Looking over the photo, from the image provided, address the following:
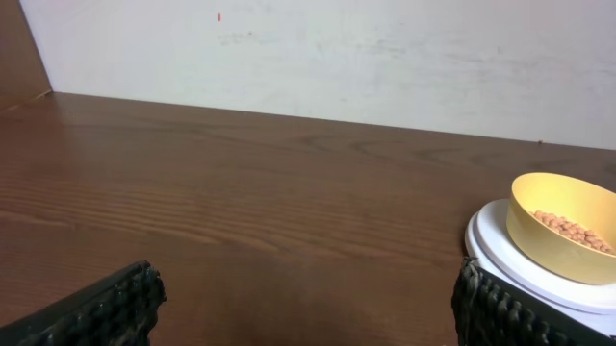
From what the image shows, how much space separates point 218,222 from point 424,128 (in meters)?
0.44

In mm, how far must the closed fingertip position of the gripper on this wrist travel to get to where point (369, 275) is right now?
222

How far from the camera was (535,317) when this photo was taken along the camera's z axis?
0.218ft

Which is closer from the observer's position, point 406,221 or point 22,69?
point 406,221

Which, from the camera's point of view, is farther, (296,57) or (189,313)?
(296,57)

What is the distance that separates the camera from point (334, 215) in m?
0.37

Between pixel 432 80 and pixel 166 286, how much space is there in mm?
517

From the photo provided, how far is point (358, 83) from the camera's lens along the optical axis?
0.56 metres

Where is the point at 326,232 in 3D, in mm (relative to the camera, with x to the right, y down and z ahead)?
(18, 64, 345)

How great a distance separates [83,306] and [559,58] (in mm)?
692

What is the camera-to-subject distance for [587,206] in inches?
12.34

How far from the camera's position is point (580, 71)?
531 mm

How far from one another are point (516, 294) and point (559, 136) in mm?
685

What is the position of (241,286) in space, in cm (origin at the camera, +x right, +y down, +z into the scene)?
(-6.2, 10.1, 27.7)

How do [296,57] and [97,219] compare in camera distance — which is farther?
[296,57]

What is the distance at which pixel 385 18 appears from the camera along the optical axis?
1.659 ft

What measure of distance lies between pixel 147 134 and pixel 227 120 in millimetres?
134

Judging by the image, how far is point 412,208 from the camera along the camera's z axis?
397 mm

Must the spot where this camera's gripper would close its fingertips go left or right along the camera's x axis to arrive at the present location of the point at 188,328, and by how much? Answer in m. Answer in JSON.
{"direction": "left", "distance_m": 0.094}

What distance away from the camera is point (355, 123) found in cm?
60.3

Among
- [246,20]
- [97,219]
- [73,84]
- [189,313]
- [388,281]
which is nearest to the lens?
[189,313]

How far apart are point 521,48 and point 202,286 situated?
0.60 meters

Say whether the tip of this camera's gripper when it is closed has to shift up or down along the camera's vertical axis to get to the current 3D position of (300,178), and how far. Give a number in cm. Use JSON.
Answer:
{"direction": "up", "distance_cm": 2.7}

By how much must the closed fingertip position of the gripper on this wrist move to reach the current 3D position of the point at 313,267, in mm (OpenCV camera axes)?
(4, 57, 207)

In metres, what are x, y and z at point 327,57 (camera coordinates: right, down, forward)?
(0.030, -0.203, 0.543)

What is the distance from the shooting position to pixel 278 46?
0.54 meters

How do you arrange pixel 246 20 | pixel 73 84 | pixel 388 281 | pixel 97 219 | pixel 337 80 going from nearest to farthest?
pixel 388 281, pixel 97 219, pixel 246 20, pixel 337 80, pixel 73 84
